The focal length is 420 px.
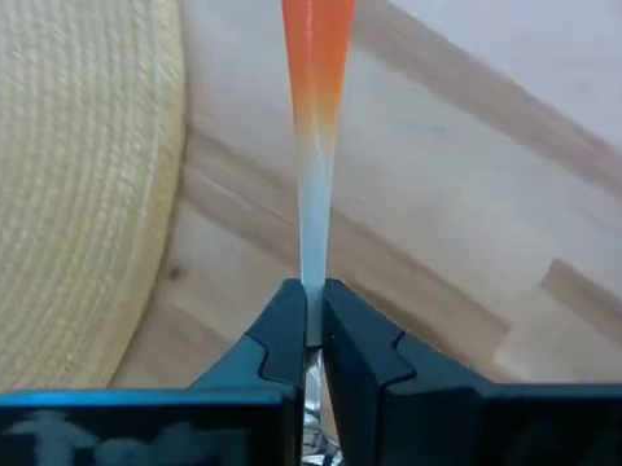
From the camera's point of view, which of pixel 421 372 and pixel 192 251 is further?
pixel 192 251

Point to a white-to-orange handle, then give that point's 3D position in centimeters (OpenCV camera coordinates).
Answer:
[315, 117], at (0.1, -2.5, 9.1)

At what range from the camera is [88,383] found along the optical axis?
13.6 cm

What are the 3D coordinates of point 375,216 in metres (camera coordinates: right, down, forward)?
(0.021, -0.006, 0.146)

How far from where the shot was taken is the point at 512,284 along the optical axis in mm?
147

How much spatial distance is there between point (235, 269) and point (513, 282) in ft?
0.310

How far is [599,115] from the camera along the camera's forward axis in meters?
0.152

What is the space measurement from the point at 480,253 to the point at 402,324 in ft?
0.118

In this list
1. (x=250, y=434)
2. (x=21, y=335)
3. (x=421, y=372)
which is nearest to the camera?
(x=250, y=434)

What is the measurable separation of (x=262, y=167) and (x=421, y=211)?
0.185 feet

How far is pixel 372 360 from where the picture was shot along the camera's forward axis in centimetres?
6.8

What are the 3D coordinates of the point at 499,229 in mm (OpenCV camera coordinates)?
(64, -1, 148)

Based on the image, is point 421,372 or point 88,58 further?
point 88,58

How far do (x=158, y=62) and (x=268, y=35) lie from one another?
39mm

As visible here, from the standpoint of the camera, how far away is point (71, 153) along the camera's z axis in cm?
13.7

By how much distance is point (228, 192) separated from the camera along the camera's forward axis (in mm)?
143

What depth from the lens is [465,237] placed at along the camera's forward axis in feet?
0.484

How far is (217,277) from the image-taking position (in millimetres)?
142
